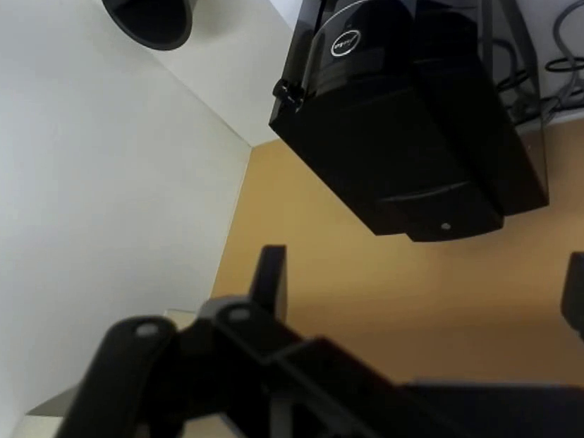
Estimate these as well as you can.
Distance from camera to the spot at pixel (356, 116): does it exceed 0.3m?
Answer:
Yes
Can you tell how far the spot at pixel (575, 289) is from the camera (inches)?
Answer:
6.0in
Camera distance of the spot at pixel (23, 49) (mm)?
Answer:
1015mm
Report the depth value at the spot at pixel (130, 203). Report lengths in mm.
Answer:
1147mm
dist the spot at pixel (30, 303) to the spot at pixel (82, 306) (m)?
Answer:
0.097m
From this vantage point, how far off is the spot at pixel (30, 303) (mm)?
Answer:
946mm
